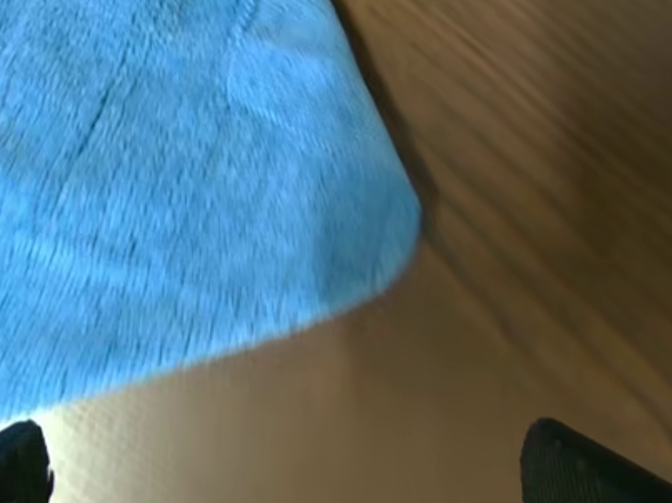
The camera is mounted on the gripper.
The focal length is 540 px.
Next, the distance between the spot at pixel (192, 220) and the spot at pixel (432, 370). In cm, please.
I'd say 11.4 cm.
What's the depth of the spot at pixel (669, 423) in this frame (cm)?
About 23.7 cm.
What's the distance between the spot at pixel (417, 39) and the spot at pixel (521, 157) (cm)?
Close to 6.4 cm.
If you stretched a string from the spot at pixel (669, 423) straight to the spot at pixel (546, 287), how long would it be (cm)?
Estimated: 7.7 cm.
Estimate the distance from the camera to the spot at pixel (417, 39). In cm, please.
Roughly 22.4 cm from the viewpoint.
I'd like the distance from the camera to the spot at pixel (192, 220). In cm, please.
20.9 cm from the camera.
